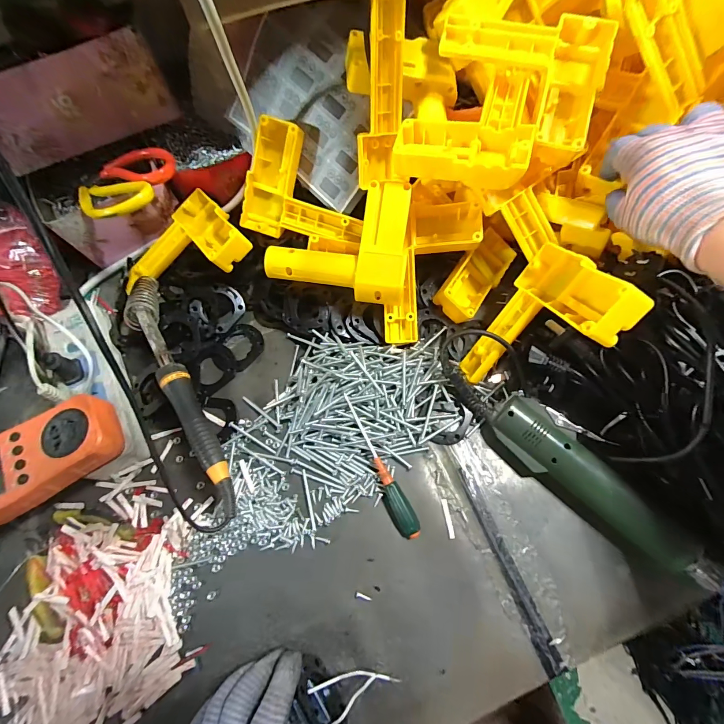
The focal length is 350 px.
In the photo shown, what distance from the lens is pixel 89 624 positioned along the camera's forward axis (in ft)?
0.960

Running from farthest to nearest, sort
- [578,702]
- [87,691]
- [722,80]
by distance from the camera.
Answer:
1. [578,702]
2. [722,80]
3. [87,691]

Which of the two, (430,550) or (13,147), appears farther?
(13,147)

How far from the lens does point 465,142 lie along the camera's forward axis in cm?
32.3

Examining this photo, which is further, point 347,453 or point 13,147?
point 13,147

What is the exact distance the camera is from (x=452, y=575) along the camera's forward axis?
1.022ft

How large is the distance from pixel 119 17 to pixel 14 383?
0.417 m

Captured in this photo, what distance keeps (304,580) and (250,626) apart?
0.056 meters

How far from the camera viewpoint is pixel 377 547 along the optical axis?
12.58 inches

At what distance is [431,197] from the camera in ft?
1.299

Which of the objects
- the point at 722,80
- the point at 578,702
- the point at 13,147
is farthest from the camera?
the point at 578,702

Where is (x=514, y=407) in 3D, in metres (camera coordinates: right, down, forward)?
(0.144, 0.043, 0.331)

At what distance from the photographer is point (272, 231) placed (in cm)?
41.9

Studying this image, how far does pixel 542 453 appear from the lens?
0.320 meters

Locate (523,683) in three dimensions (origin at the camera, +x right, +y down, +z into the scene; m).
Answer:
(0.130, 0.259, 0.281)

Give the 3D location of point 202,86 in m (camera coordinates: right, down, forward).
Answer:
(-0.186, -0.322, 0.407)

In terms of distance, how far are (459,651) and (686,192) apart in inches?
15.16

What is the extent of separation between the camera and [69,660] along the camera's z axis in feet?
0.946

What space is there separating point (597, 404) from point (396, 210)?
0.269 m

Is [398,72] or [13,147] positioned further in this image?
[13,147]

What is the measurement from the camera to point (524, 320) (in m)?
0.322

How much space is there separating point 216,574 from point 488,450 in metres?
0.281

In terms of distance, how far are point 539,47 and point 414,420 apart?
359 millimetres
